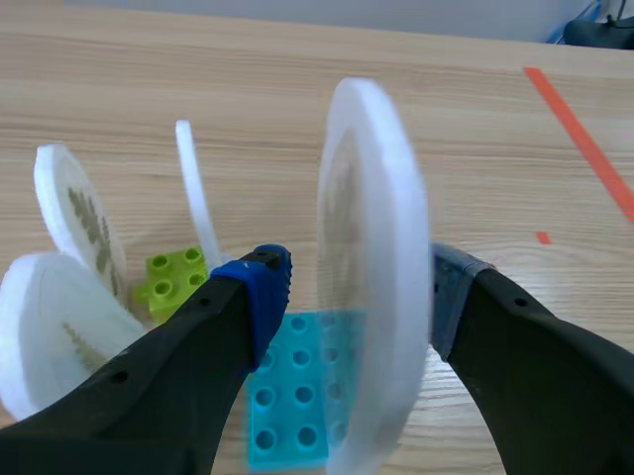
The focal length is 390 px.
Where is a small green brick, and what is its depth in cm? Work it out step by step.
Location: (176, 272)
Edge pixels: (146, 301), (198, 247)
Apparent size = √((198 - 146)² + (301 - 247)²) = 75 px
Physical size ≈ 3.4 cm
Distance = focal length · physical size / apparent size = 390 · 3.4 / 75 = 17.7 cm
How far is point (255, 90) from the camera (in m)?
0.329
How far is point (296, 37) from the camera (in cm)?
39.7
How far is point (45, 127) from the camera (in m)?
0.277
